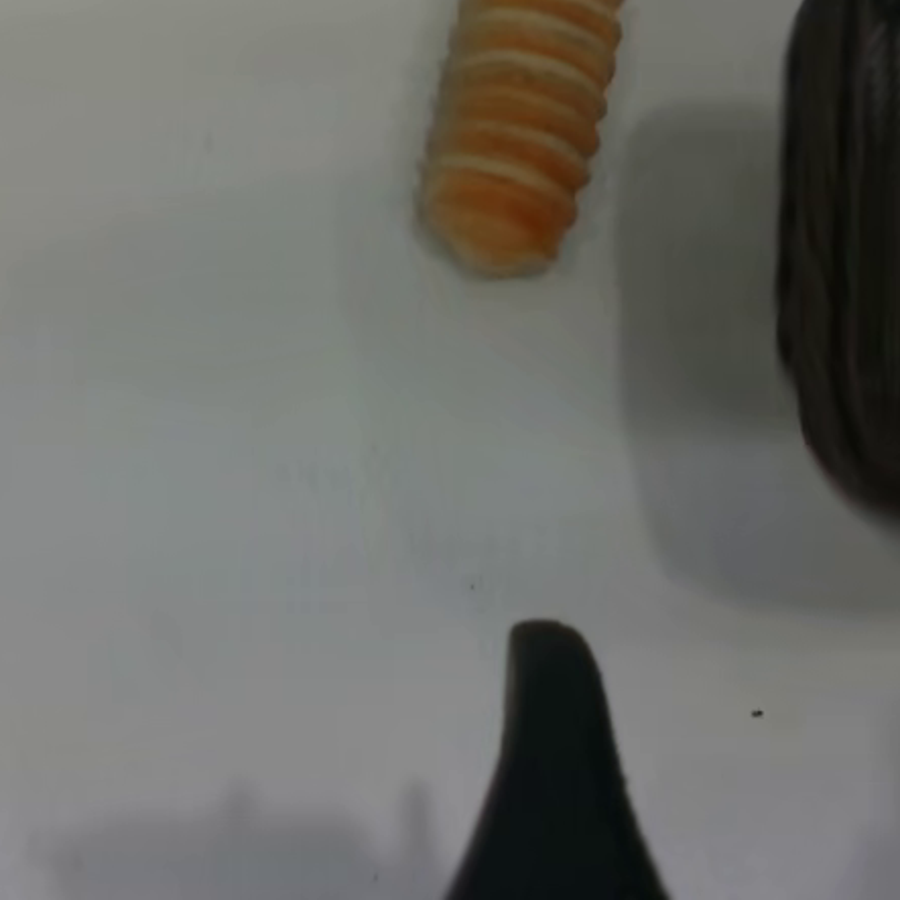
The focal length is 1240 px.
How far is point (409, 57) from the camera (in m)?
0.510
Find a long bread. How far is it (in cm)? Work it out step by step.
Pixel: (521, 96)
Endpoints: (440, 81), (603, 115)
Apparent span = sqrt((603 - 440)^2 + (115 - 81)^2) = 167 px
True span: about 6.4 cm
Distance = focal length * true span / apparent span = 1240 * 6.4 / 167 = 47.5 cm
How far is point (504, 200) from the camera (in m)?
0.453
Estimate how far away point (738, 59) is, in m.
0.518
